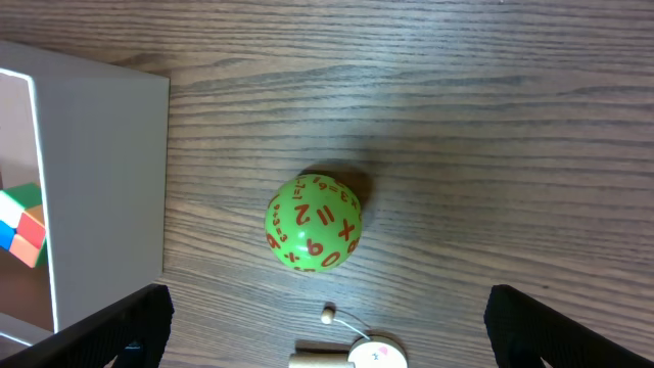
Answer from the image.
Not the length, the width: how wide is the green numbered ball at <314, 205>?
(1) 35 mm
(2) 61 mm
2
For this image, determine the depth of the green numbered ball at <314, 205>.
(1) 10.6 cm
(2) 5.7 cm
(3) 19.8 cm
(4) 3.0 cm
3
